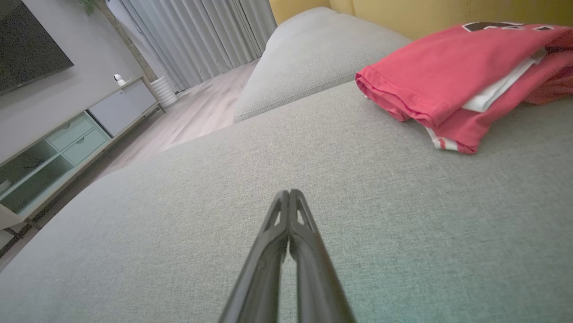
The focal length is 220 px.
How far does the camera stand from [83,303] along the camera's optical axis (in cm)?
22.9

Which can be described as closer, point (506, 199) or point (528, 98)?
point (506, 199)

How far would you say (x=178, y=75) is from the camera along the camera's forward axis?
12.069 ft

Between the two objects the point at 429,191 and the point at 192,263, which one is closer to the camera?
the point at 429,191

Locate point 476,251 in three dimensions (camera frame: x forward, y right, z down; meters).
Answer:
(0.133, 0.117, 0.045)

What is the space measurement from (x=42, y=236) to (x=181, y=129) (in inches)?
68.25

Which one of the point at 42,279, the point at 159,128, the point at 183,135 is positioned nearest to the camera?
the point at 42,279

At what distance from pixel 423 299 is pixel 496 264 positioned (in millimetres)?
47

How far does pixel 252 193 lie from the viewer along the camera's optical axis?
241 millimetres

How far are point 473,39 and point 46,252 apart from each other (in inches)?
25.78

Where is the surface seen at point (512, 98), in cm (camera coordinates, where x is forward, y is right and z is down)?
(16.4, 17.7, -6.3)

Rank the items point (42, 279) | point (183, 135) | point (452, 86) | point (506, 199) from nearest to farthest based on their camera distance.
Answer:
point (506, 199) → point (452, 86) → point (42, 279) → point (183, 135)

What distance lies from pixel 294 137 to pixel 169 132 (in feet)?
7.119

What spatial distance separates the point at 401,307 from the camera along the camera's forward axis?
129mm

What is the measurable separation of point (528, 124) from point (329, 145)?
17.5cm

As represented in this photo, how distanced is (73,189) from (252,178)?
2.429 meters

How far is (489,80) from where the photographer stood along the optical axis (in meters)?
0.175

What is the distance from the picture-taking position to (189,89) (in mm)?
3675

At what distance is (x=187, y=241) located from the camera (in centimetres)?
22.8

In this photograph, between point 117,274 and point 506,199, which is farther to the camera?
point 117,274

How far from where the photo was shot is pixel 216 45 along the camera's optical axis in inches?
132.37

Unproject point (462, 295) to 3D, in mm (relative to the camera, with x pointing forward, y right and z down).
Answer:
(122, 100, 66)

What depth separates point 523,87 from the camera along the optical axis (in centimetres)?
16.4
